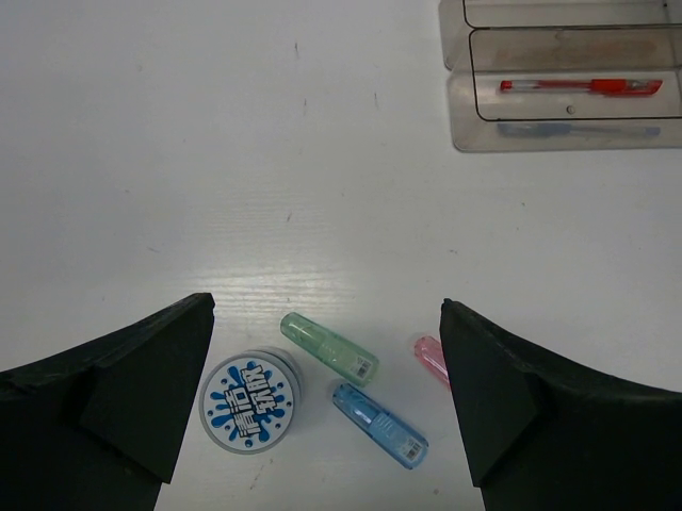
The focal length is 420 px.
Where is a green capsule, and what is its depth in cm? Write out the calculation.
Position in the image: (352, 361)
Edges: (282, 318), (373, 375)
Size in pixels = √((373 − 282)² + (375 − 318)²) = 107 px
Actual size ≈ 8.4 cm
Distance = focal length × actual size / size in pixels = 420 × 8.4 / 107 = 33.0 cm
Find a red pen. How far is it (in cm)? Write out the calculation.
Position in the image: (616, 87)
Edges: (500, 87), (660, 87)
Size in pixels = 660 − 500 = 160 px
Actual size ≈ 15.0 cm
Distance = focal length × actual size / size in pixels = 420 × 15.0 / 160 = 39.4 cm
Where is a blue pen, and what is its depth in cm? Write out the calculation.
Position in the image: (396, 437)
Edges: (336, 387), (423, 459)
Size in pixels = √((423 − 336)² + (459 − 387)²) = 113 px
Actual size ≈ 8.6 cm
Distance = focal length × actual size / size in pixels = 420 × 8.6 / 113 = 32.0 cm
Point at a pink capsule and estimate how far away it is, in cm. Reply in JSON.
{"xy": [427, 348], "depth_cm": 33.9}
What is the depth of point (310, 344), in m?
0.33
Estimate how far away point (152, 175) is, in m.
0.36
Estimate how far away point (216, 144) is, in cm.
36.4
